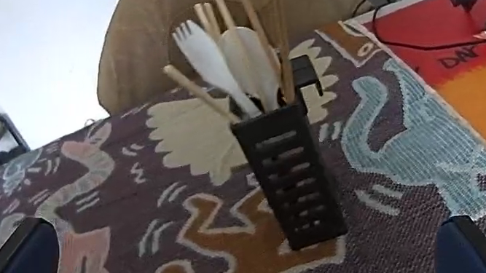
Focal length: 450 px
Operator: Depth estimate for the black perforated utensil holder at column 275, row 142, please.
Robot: About 27.8 cm.
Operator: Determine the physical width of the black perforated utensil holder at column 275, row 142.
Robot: Something like 4.3 cm.
